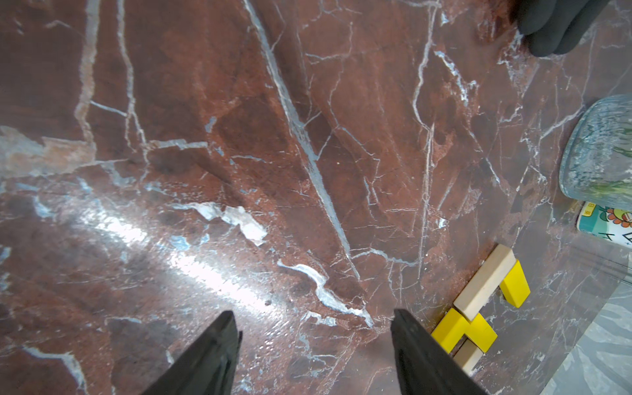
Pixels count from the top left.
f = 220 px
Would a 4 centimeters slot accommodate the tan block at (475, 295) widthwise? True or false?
True.
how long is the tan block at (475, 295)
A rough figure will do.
Around 9 centimeters.
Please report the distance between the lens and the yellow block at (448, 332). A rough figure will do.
Around 26 centimeters.
